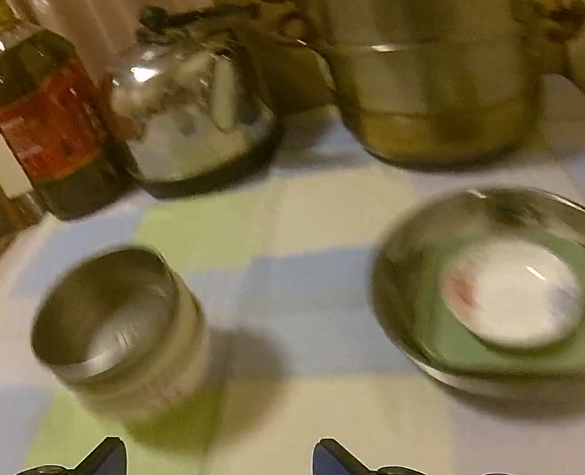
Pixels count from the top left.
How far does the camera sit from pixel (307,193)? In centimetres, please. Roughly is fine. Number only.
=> 55
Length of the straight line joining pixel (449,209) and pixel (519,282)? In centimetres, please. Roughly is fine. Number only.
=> 9
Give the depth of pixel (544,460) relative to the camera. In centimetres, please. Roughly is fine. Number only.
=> 24
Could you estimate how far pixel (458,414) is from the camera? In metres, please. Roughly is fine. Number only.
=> 0.28
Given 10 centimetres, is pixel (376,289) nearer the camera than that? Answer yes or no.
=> No.
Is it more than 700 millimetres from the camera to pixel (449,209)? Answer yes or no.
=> No.
